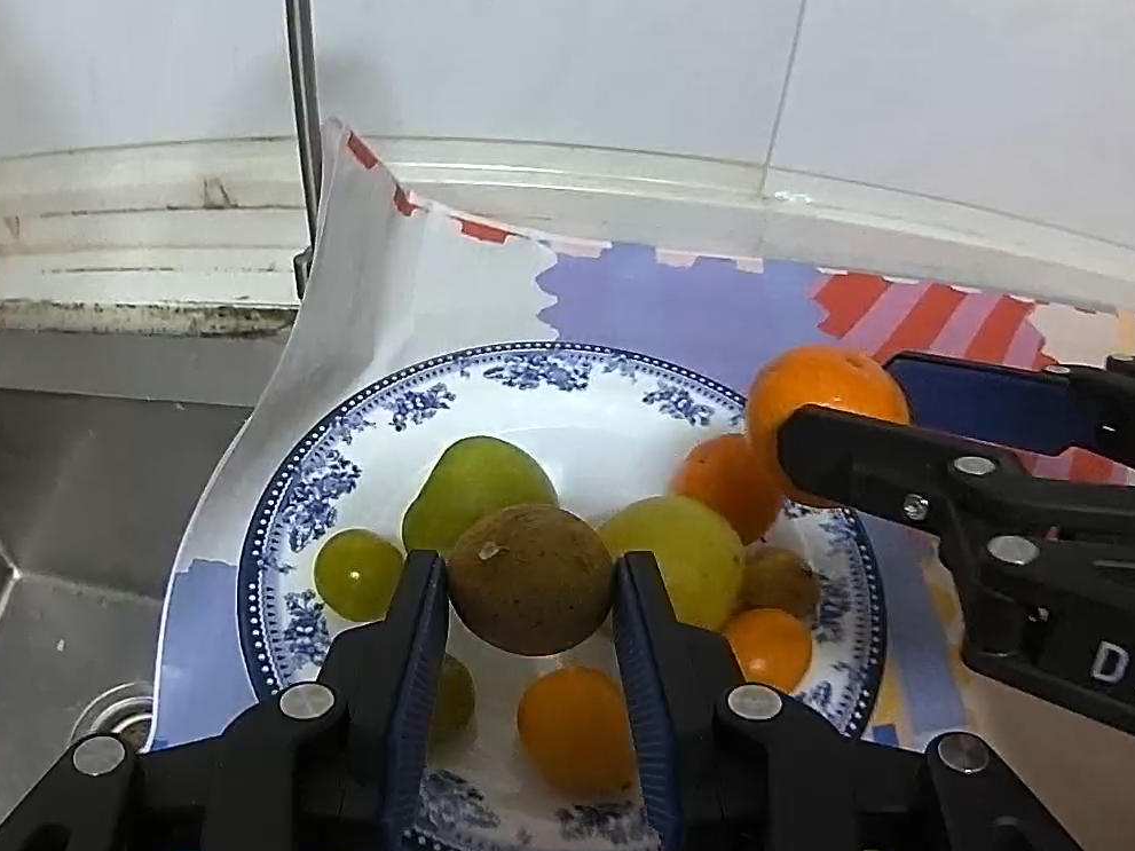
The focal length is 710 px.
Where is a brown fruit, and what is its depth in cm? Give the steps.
Position in the image: (527, 577)
Edges: (449, 580), (611, 580)
Size in pixels = 611 - 449 = 162 px
Physical size: about 2.8 cm
Distance from the camera = focal length * physical size / size in pixels = 710 * 2.8 / 162 = 12.3 cm
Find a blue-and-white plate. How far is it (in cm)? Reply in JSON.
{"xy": [609, 423], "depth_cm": 28.8}
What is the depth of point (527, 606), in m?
0.113
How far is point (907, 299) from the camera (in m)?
0.379
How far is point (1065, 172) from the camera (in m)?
0.345
